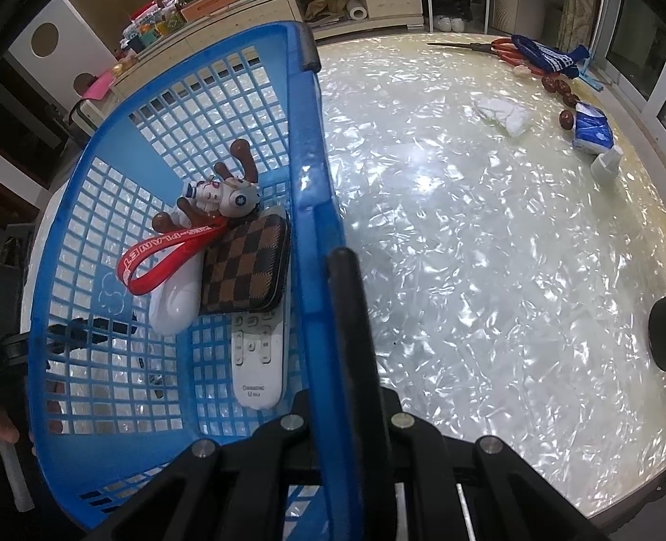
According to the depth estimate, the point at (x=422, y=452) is 5.9 centimeters from the camera.
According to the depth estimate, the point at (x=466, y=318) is 17.5 centimeters from the camera.
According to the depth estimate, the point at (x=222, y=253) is 18.3 centimeters from the camera.
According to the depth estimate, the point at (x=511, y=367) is 15.5 centimeters from the camera.
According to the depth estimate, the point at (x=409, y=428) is 7.0 centimeters from the camera.
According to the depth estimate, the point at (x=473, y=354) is 16.5 centimeters from the camera.
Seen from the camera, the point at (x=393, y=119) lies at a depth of 25.4 centimeters.
